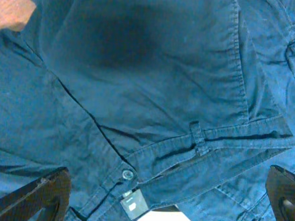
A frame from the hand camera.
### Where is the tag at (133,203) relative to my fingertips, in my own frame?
Left by 1.8 inches, down by 6.1 inches and forward by 4.7 inches.

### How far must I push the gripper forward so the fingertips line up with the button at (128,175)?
5.1 inches.

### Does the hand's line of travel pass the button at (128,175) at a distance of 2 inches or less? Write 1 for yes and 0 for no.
0

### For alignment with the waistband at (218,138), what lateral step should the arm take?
Right by 2.5 inches.

